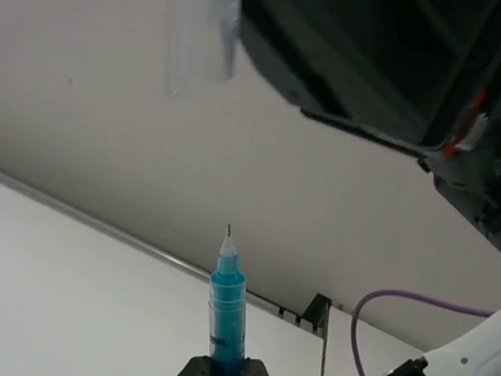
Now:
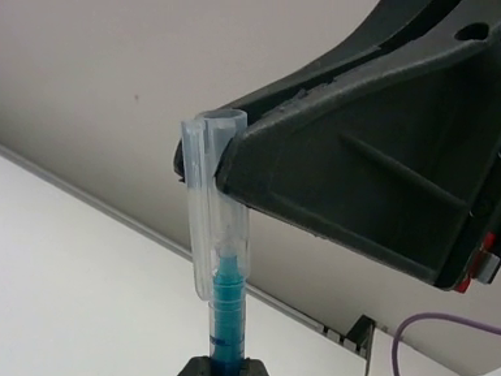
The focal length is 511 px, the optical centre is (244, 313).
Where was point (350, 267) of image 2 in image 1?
[303, 247]
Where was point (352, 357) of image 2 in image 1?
[309, 337]
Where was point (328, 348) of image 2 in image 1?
[285, 329]
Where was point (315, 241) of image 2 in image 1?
[266, 222]
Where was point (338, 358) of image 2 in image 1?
[296, 339]
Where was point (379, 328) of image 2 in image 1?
[335, 306]
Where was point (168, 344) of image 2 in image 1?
[120, 338]
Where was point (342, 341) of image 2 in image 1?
[299, 321]
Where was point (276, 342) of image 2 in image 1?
hidden
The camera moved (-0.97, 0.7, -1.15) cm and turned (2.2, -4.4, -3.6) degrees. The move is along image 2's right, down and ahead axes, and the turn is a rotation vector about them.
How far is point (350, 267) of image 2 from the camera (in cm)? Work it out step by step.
In image 1: (303, 247)
Lens distortion: small
With the camera's turn undone = (303, 247) rotated by (-2.2, 4.4, 3.6) degrees = (346, 271)
Disparity in x = 346 − 350 = -4 px, too small to triangulate
Depth by eye ≈ 80.7 cm
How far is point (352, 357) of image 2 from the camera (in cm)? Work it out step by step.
In image 1: (309, 337)
Lens distortion: small
With the camera's turn undone = (309, 337) rotated by (-2.2, 4.4, 3.6) degrees = (347, 362)
Disparity in x = 347 − 352 = -5 px, too small to triangulate
Depth by eye ≈ 76.0 cm
